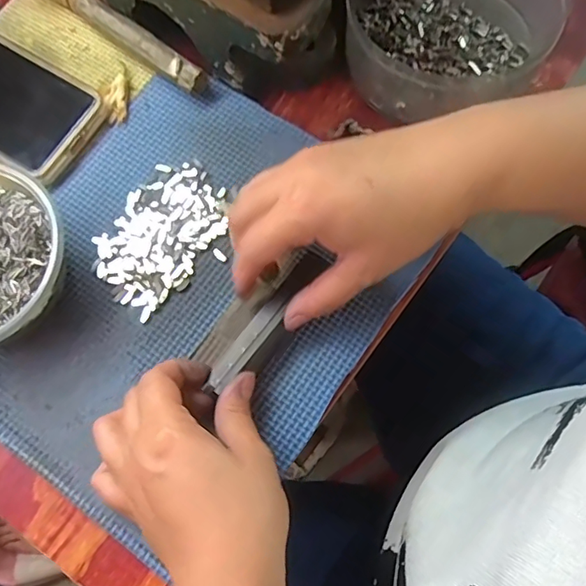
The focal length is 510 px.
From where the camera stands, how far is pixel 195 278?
12.75 inches

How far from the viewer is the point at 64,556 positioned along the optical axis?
0.900 feet

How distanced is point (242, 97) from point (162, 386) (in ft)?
0.723

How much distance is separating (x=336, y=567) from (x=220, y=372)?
219mm

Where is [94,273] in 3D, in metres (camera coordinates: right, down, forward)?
(-0.127, -0.011, 0.326)

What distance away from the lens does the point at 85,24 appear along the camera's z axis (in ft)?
1.314

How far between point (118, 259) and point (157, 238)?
0.028 meters

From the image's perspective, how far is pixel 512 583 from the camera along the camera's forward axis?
17.7 cm

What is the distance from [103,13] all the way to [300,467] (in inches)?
32.13

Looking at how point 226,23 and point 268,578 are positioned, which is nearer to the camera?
point 268,578

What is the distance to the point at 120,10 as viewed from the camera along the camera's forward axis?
39.0cm

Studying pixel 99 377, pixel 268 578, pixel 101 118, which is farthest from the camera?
pixel 101 118

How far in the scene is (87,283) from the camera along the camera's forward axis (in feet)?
1.061

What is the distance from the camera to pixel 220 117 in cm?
36.9

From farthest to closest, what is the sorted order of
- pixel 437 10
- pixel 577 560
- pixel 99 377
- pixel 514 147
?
pixel 437 10 → pixel 99 377 → pixel 514 147 → pixel 577 560

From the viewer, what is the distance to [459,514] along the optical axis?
0.279m

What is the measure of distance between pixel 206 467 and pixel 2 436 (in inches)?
5.99

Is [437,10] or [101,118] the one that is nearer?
[101,118]

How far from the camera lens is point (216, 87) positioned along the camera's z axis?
0.377 meters

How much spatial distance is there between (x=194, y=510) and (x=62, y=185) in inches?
9.70

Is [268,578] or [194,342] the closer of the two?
[268,578]

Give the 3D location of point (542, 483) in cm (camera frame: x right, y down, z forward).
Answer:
(10.8, 8.3, 21.2)

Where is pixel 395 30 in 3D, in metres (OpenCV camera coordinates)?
(0.073, -0.185, 0.393)
